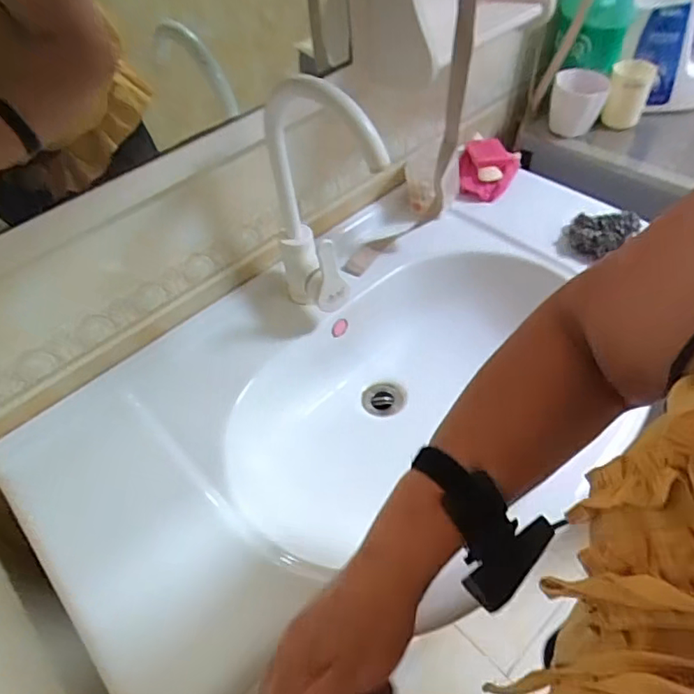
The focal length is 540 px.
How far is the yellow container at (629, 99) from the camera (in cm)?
93.7
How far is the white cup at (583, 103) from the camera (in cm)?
93.8
